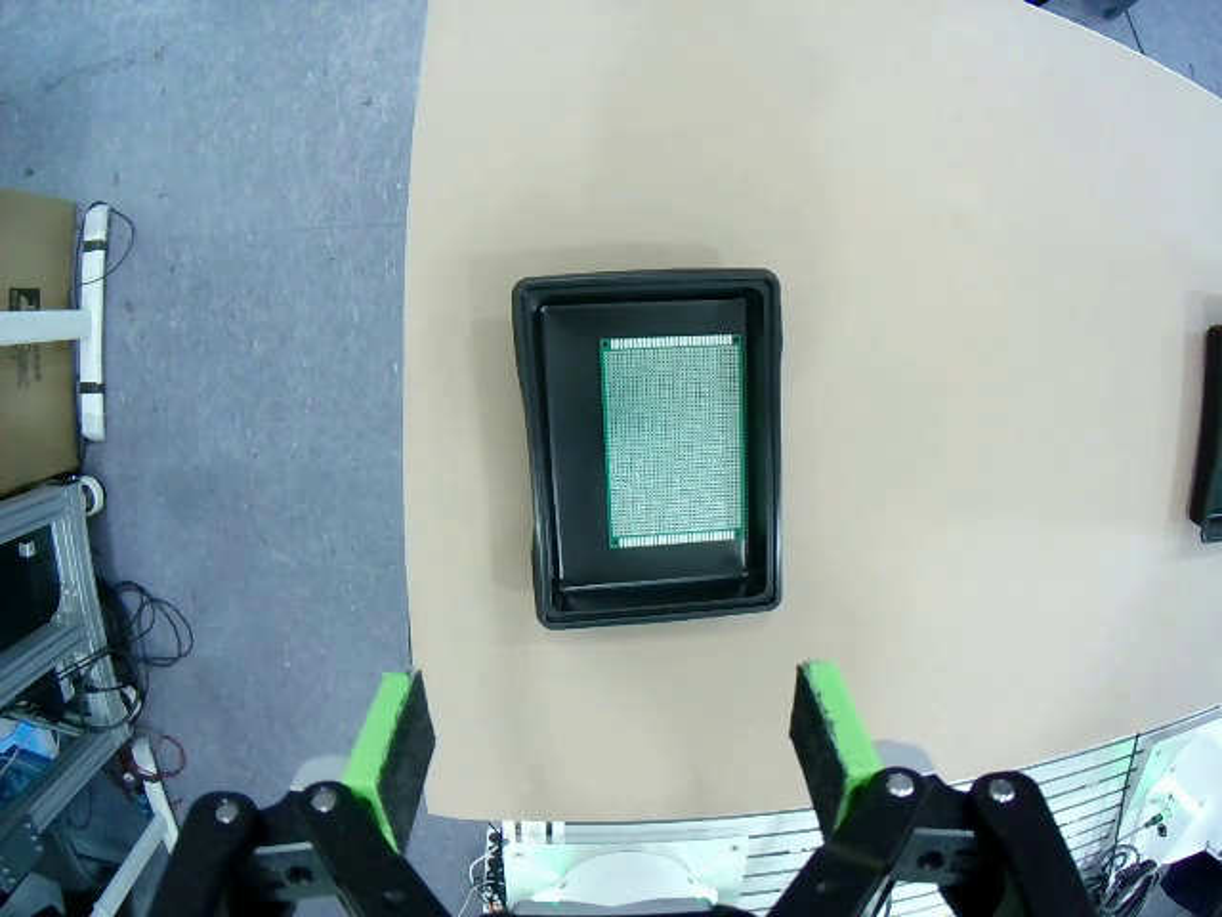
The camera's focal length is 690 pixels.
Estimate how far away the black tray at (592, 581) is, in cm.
37.5
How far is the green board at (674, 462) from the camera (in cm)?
39.9
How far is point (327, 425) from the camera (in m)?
1.231
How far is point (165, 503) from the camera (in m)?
1.232
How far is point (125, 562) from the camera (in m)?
1.249
